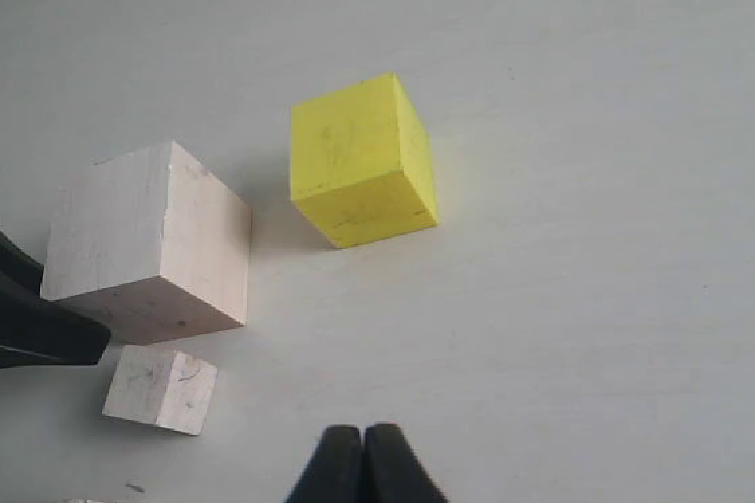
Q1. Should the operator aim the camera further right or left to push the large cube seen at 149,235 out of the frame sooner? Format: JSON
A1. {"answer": "right"}

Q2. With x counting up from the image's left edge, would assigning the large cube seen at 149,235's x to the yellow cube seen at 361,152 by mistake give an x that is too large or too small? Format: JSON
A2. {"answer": "too small"}

